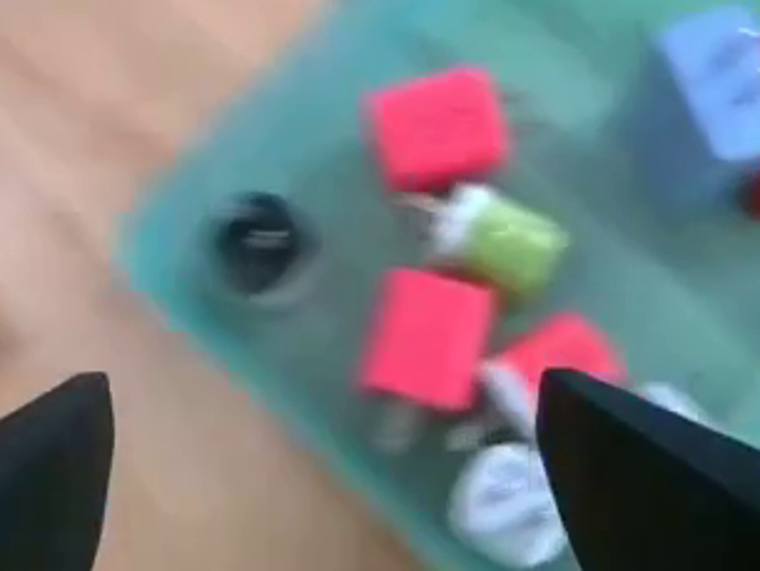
- the red block near (439, 128) width: 4.0 centimeters.
- true width of the pink plug block near (434, 310): 3.1 centimeters.
